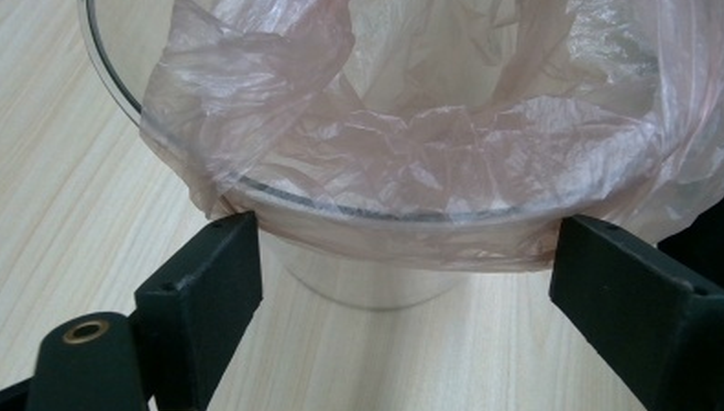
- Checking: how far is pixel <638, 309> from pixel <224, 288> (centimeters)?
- Going straight from pixel <638, 309> to pixel <224, 288> covers 7.9 cm.
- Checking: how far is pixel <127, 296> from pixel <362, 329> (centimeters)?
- Going straight from pixel <127, 296> to pixel <362, 329> covers 13.4 cm.
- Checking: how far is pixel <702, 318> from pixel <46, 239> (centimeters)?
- Going straight from pixel <702, 318> to pixel <46, 239> covers 30.3 cm.
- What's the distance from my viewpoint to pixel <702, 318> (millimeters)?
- From where the picture was taken, pixel <702, 318> is about 63 mm away.
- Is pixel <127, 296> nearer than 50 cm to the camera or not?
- yes
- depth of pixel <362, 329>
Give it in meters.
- Pixel <362, 329> is at a depth of 0.219 m.
